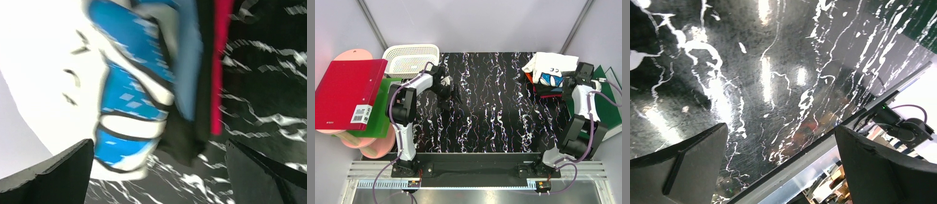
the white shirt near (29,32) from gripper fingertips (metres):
0.173
